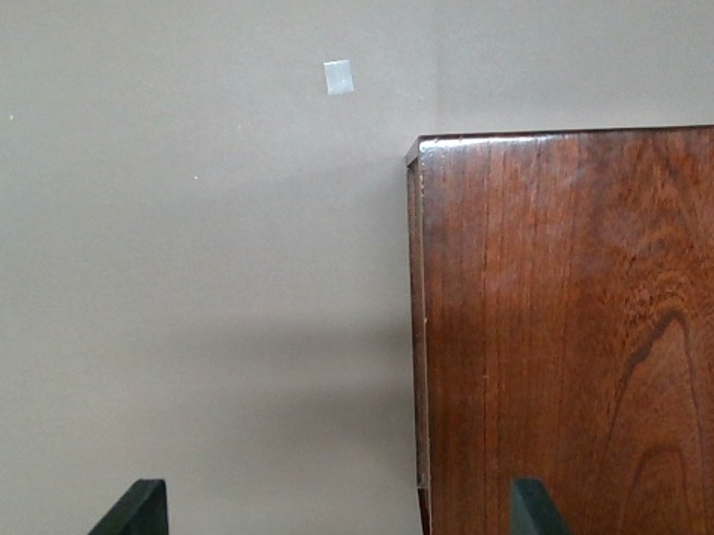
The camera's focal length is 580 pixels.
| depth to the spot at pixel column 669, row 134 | 34.5 cm. |
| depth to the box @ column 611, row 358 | 36.3 cm. |
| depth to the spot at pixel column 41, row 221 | 57.4 cm. |
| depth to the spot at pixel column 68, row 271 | 58.0 cm. |
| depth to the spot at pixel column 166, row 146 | 56.1 cm. |
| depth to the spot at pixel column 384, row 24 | 54.0 cm. |
